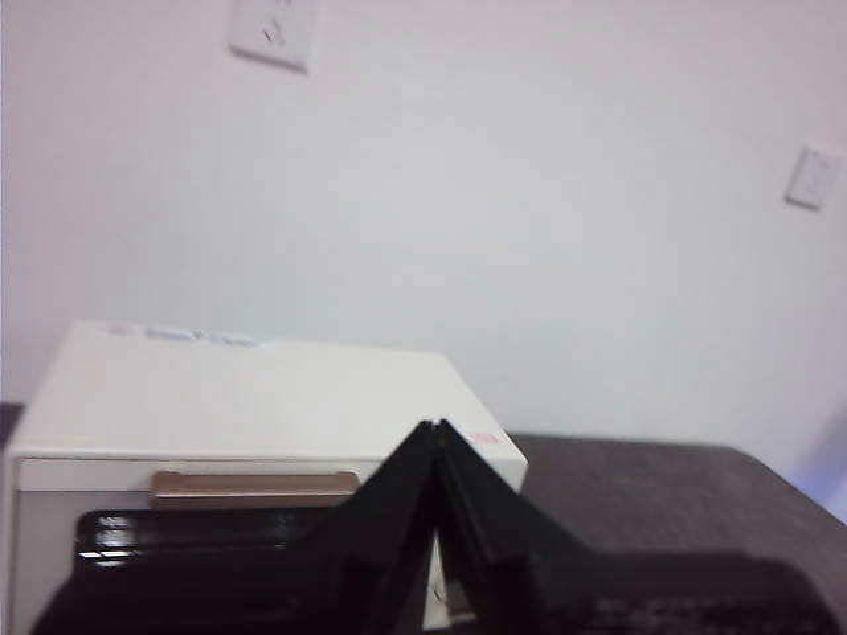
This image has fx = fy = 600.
In the image, the sideways direction toward the door handle at (253, 486) for the gripper is left.
the way the oven at (264, 410) has to move sideways to be horizontally centred in the shot: right.
best vertical move in the frame to get closer to the door handle at (253, 486): down
